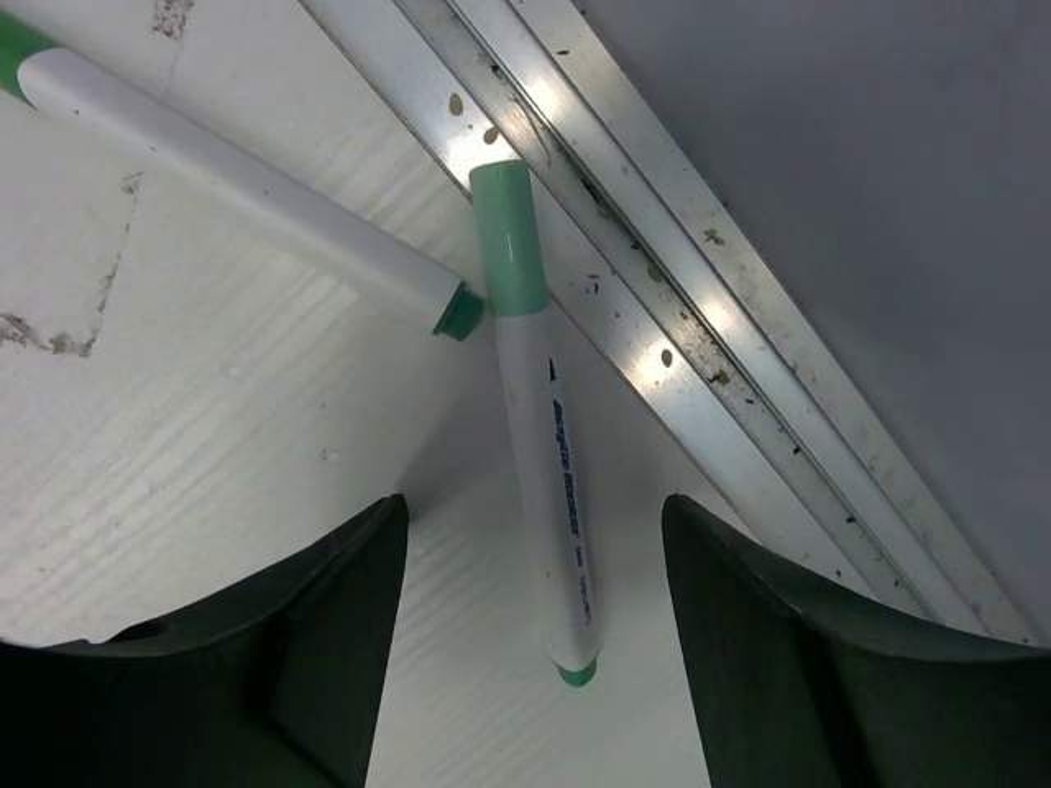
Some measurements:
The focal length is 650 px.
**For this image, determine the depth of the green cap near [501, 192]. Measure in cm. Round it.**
13

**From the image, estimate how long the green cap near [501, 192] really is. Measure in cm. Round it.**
3

